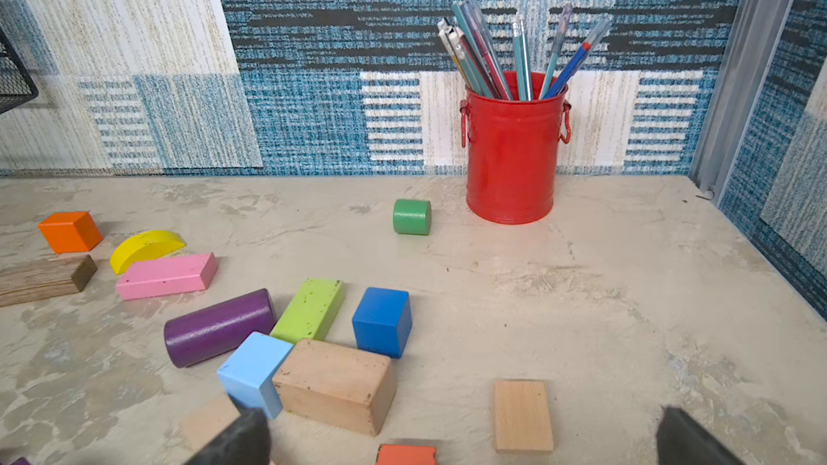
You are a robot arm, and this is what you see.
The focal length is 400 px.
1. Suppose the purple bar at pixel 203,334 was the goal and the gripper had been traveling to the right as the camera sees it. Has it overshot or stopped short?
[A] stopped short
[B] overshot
B
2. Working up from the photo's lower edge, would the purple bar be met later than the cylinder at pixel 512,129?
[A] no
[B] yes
A
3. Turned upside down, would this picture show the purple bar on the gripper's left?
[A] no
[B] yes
A
